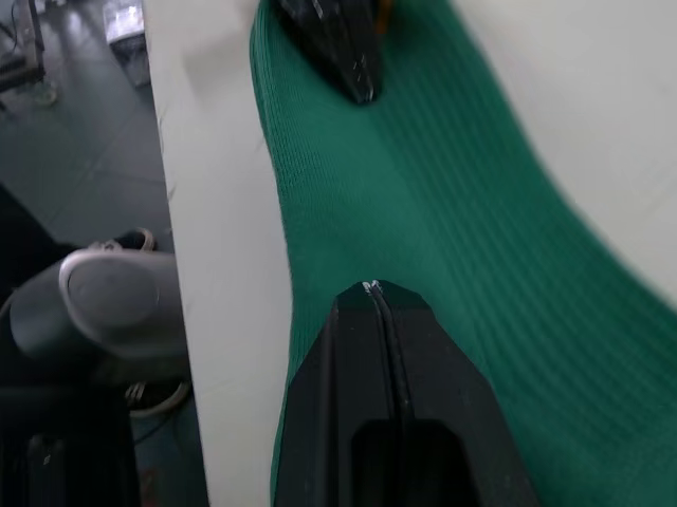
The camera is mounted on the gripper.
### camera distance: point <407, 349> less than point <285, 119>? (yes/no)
Yes.

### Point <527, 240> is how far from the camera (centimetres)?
Approx. 11.6 cm.

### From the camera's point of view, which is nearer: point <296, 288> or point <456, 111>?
Point <296, 288>.

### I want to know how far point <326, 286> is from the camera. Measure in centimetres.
Approx. 10.9 cm.

